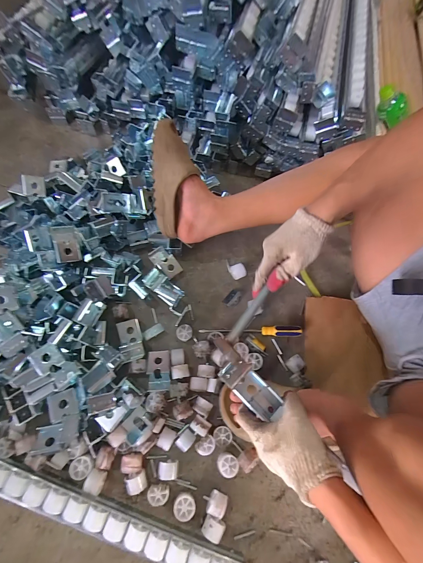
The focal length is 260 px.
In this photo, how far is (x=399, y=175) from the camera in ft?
1.173

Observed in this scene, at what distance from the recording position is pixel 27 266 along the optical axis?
560mm

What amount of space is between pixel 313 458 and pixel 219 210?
449mm

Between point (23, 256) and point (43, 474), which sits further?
point (23, 256)

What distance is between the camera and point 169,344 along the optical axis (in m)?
0.564

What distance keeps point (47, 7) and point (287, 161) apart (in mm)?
749

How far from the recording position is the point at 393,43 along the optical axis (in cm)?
101.0

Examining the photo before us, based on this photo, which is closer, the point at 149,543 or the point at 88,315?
the point at 149,543

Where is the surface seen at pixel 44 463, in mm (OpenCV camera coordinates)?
(-302, 330, 463)

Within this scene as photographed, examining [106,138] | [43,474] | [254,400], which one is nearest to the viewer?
[254,400]

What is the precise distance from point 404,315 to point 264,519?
443 millimetres

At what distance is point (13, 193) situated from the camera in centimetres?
64.2

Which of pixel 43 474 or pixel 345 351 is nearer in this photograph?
pixel 43 474

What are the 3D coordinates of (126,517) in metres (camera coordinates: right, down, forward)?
(-0.141, 0.393, 0.425)

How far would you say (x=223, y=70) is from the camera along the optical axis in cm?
65.2

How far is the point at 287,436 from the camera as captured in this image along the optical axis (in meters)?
0.322

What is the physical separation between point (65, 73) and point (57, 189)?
319 mm

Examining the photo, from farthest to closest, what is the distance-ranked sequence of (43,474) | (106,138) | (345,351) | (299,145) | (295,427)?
(106,138) > (299,145) > (345,351) > (43,474) > (295,427)

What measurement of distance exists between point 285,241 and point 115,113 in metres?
0.686

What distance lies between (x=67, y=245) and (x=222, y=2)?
684 mm

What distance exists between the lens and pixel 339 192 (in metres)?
0.372

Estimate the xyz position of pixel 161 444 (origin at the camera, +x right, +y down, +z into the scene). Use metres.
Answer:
(-0.093, 0.303, 0.477)

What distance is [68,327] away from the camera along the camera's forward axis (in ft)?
1.570
